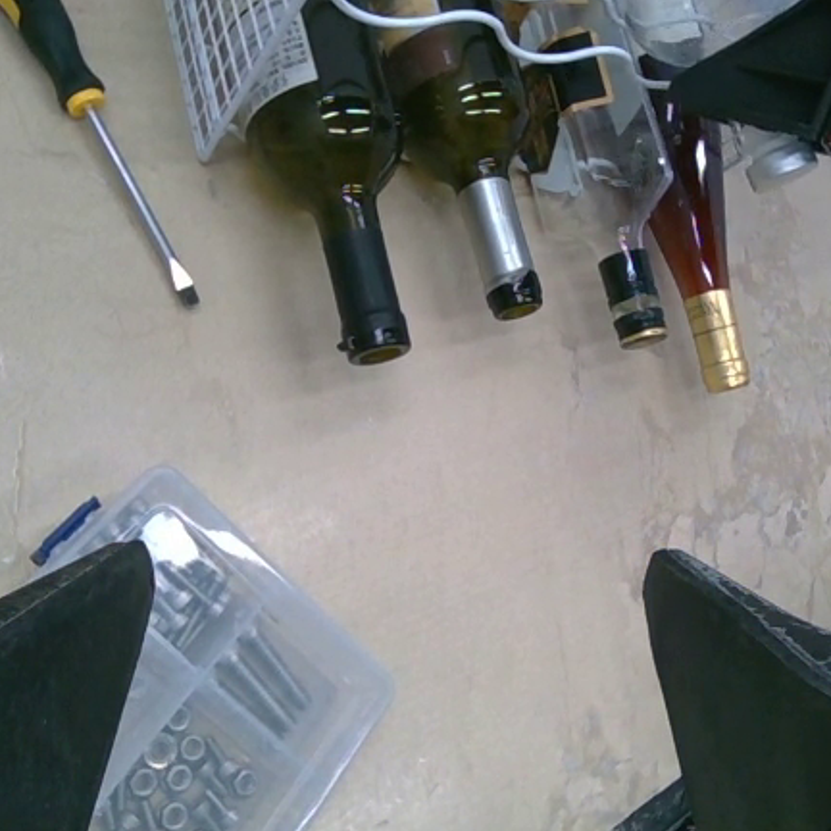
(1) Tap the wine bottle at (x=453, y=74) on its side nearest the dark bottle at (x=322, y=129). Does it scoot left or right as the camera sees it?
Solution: right
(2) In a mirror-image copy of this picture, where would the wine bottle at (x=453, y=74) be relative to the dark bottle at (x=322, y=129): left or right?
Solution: left
